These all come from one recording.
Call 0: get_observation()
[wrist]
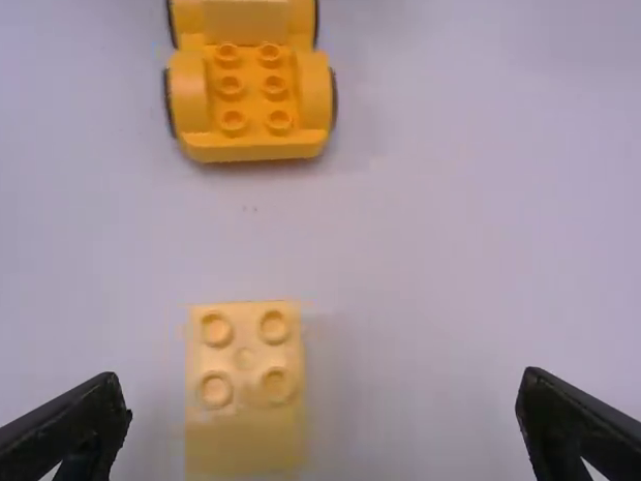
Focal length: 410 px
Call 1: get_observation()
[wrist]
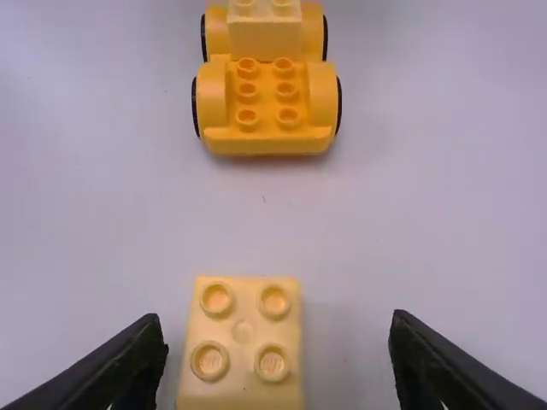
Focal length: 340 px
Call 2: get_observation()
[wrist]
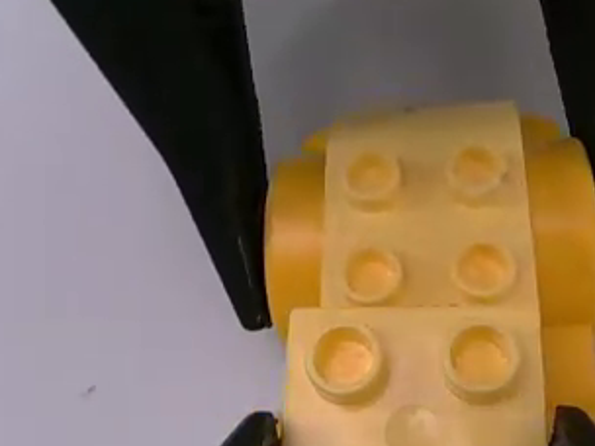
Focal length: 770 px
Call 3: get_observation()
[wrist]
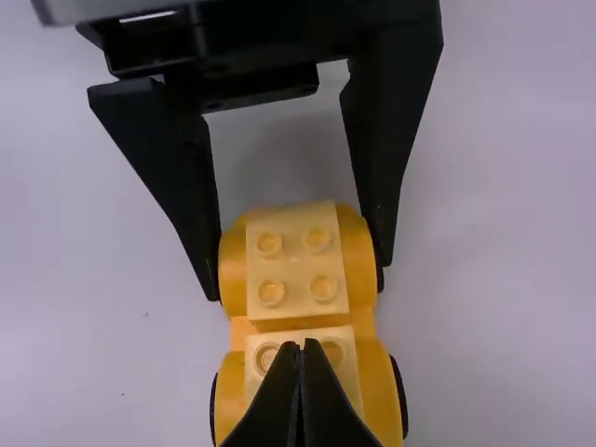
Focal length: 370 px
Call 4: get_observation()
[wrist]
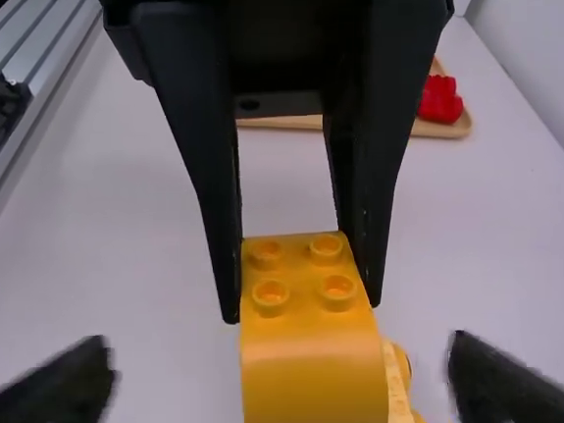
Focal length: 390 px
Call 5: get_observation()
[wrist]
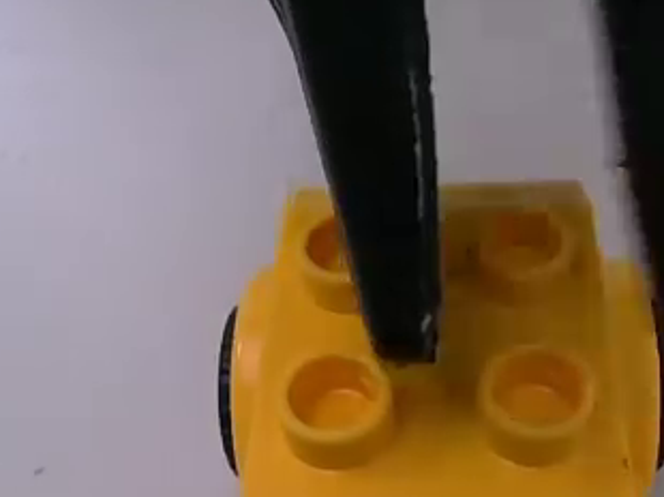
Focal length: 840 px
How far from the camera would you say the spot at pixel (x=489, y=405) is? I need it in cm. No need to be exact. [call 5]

7

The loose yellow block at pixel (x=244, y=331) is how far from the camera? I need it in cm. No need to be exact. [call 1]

9

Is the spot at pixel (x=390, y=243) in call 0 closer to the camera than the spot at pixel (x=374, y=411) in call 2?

Nope.

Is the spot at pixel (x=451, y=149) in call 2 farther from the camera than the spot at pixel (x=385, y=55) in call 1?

Nope.

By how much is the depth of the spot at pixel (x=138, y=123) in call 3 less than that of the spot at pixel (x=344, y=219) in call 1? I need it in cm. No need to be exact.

3

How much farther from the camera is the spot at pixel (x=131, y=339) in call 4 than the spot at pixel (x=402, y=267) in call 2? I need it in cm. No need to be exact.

19

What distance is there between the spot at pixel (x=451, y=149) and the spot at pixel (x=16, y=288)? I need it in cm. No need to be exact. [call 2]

10

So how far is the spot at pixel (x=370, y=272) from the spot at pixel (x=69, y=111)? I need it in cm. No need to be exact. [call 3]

20

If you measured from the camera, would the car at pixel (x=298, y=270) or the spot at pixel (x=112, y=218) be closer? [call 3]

car at pixel (x=298, y=270)

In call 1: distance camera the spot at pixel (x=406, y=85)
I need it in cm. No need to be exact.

18

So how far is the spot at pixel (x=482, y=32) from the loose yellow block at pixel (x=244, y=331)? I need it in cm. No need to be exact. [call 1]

23

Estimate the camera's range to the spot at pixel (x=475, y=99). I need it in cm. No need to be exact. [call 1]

17

